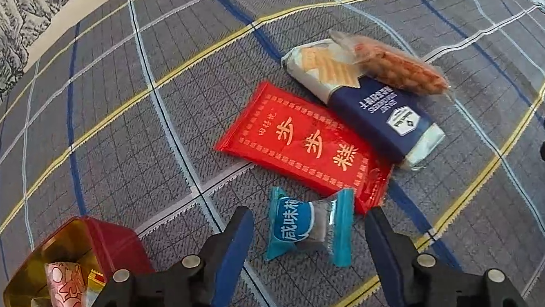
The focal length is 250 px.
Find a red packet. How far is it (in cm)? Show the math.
Location: (283, 133)
Edges: (240, 115), (388, 179)
Span in the image = sqrt((388 - 240)**2 + (179 - 115)**2) = 161 px
Actual span ~ 10.7 cm
Distance from the camera = focal length * actual span / span in the image = 250 * 10.7 / 161 = 16.6 cm
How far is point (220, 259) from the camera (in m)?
0.072
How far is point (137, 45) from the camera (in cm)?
20.9
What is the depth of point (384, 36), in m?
0.214
